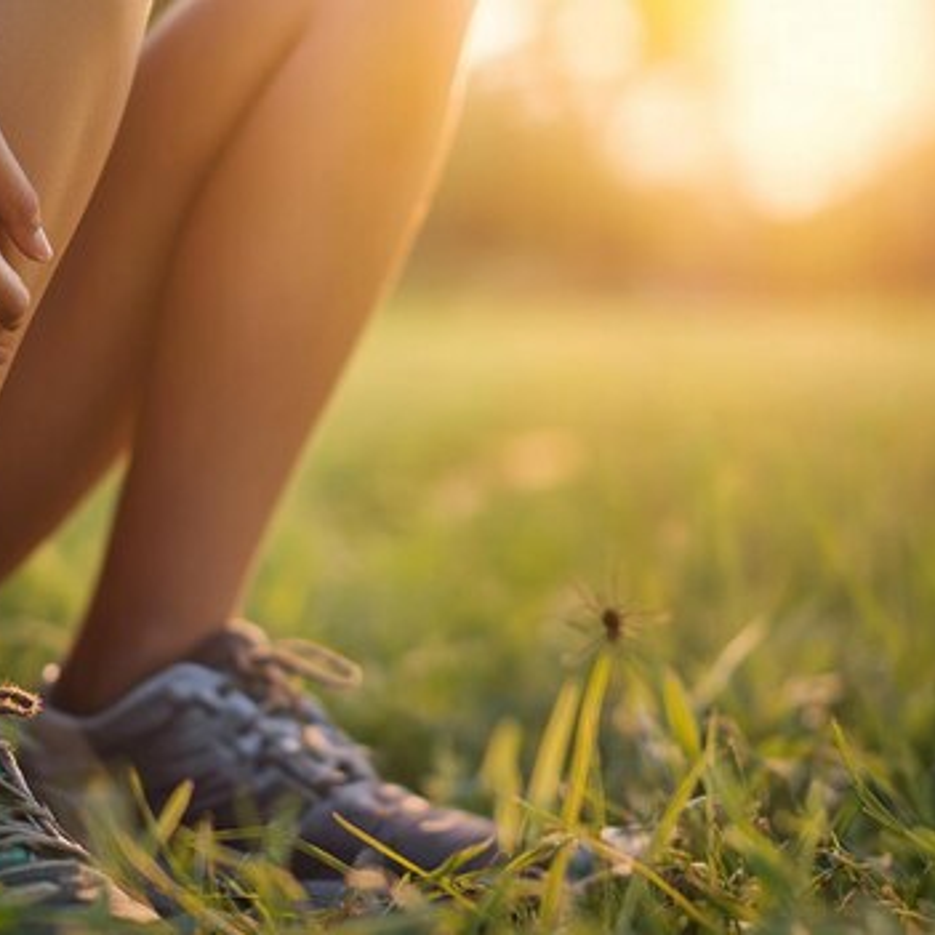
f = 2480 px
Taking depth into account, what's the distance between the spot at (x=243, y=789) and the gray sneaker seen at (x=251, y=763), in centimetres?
Best guess: 1.4 cm.
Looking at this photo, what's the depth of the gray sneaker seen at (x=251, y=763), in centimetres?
Estimated at 111.5 cm.
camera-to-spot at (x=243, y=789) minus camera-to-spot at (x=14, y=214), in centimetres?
Around 21.9 cm, I think.
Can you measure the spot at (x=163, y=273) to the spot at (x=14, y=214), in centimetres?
It's about 30.7 cm.
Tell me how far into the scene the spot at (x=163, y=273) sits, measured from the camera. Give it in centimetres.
Its depth is about 119.4 cm.
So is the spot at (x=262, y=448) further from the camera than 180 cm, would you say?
No.
